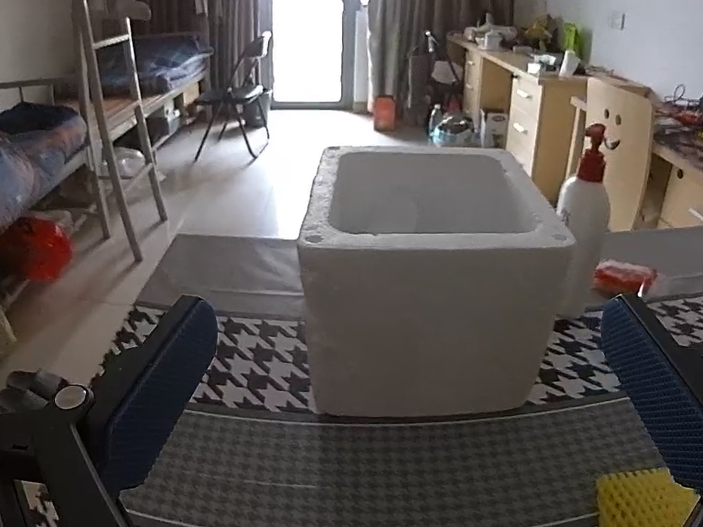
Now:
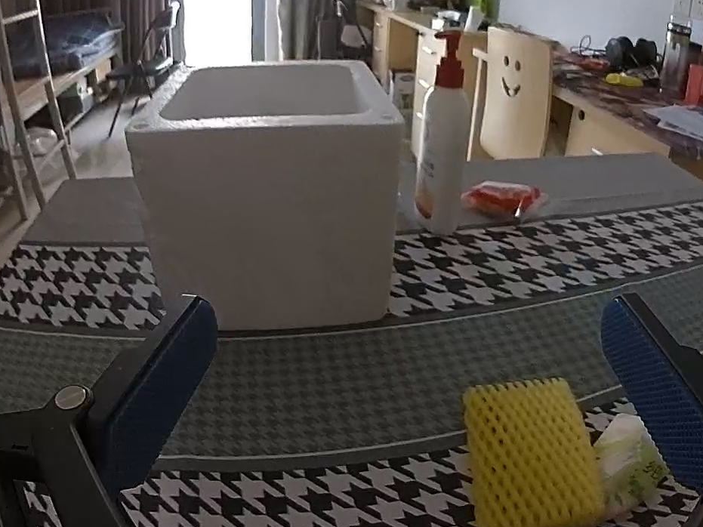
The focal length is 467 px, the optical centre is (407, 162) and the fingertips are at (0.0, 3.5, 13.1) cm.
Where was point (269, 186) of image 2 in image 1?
[444, 300]
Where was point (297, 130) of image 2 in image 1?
[476, 254]
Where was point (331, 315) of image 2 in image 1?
[476, 404]
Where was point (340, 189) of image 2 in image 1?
[510, 303]
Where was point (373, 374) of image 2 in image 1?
[515, 460]
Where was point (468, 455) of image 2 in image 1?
out of view
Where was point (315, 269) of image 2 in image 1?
[472, 368]
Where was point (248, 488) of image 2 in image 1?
out of view
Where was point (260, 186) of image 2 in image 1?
[435, 300]
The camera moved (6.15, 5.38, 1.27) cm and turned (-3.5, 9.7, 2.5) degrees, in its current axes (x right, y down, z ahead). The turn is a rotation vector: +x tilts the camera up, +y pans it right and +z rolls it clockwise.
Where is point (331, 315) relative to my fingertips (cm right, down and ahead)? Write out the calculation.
Match in image 1: (476, 404)
Lens distortion: too large to triangulate
Depth by eye ≈ 32.7 cm
Right of the camera ≈ -5.5 cm
Down from the camera ≈ 11.2 cm
Offset = (right, down, depth) − fingertips = (-5.5, 11.2, 32.7) − (0.0, 3.5, 13.1) = (-5.5, 7.7, 19.6) cm
Between the fingers? no
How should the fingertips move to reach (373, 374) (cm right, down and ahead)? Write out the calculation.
Match in image 1: (515, 460)
Lens distortion: too large to triangulate
Depth by eye ≈ 29.3 cm
Right of the camera ≈ -2.3 cm
Down from the camera ≈ 14.4 cm
Offset = (right, down, depth) − fingertips = (-2.3, 14.4, 29.3) − (0.0, 3.5, 13.1) = (-2.3, 10.9, 16.2) cm
Between the fingers? no
